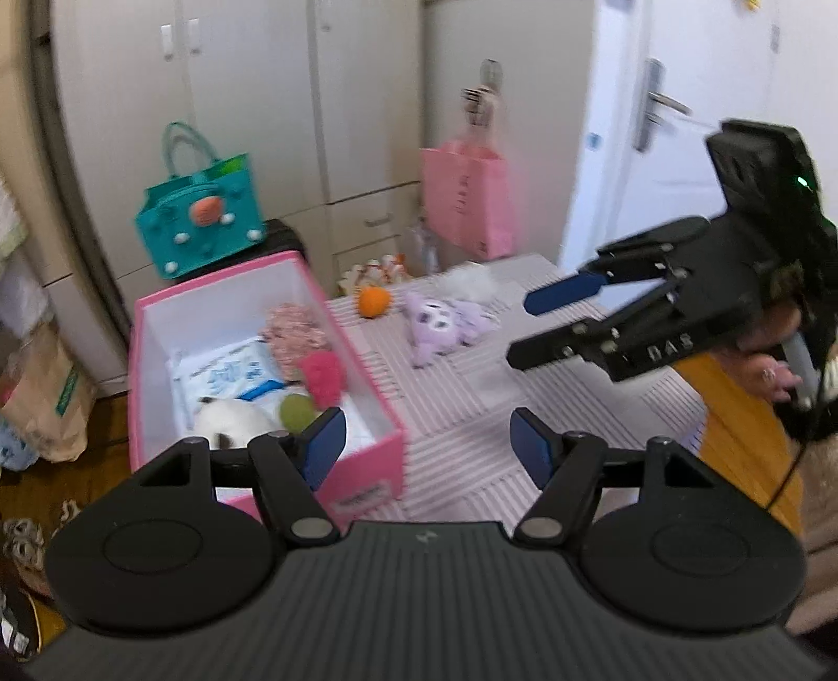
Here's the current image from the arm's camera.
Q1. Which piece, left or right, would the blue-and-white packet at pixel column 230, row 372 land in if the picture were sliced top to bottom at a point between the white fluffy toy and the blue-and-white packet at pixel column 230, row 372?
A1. Left

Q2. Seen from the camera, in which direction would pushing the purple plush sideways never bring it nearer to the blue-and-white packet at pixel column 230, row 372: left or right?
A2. Right

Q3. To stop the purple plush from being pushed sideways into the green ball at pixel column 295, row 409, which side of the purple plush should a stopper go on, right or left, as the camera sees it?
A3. Left

